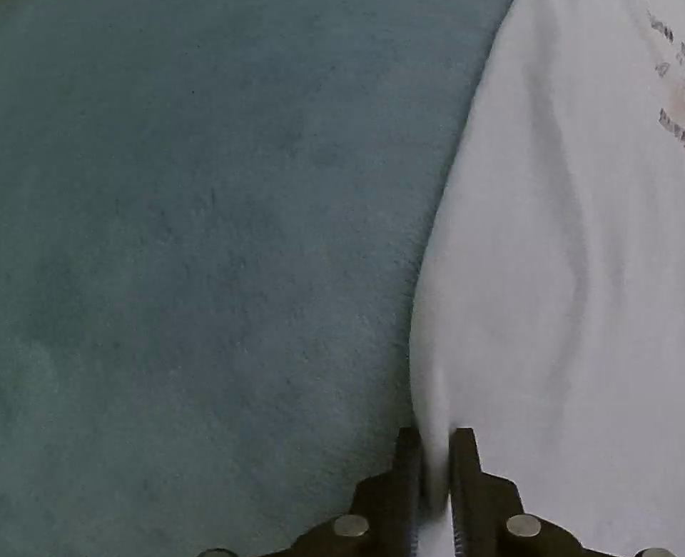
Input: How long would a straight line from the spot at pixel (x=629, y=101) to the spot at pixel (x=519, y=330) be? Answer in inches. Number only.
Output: 5.1
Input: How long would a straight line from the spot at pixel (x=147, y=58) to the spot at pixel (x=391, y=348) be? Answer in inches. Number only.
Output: 4.1
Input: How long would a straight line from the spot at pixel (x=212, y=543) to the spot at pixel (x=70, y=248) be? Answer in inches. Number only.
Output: 3.2
